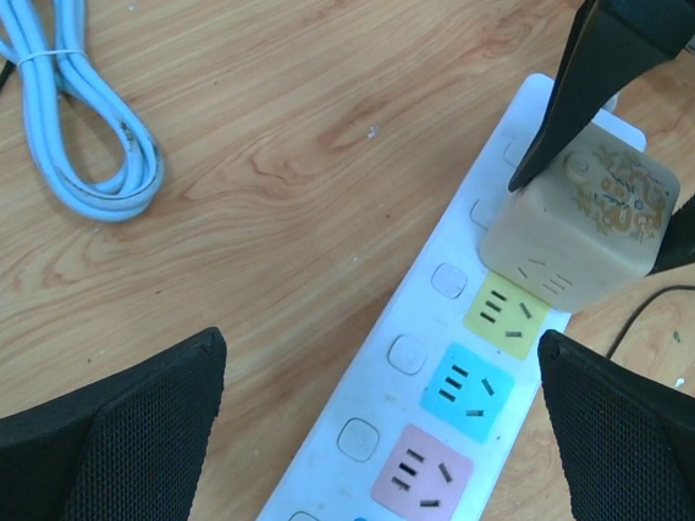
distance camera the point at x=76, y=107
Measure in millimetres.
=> Roughly 295 mm from the viewpoint.
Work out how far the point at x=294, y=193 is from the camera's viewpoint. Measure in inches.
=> Roughly 11.4 in from the viewpoint.
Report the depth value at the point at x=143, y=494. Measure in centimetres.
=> The camera is 10.1 cm from the point at x=143, y=494.
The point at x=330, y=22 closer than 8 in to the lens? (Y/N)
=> N.
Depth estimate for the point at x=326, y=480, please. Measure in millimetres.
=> Roughly 210 mm.
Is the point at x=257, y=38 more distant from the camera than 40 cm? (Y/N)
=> N.
